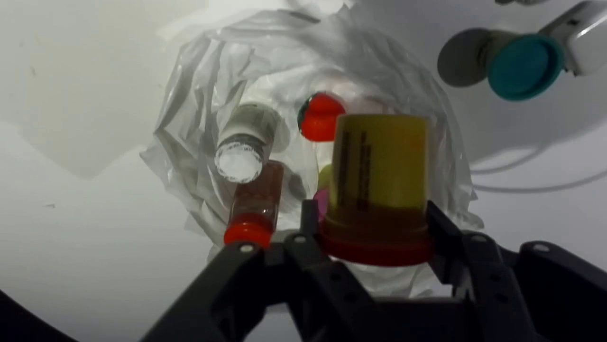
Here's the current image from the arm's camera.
Prompt: To get to the white bottle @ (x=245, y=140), does the red lid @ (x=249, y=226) need to travel up or down in the frame? Answer in JSON.
Response: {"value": "up"}

Prompt: Is the white bottle too wide for a parallel gripper with a 10 cm stroke? Answer in JSON.
Response: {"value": false}

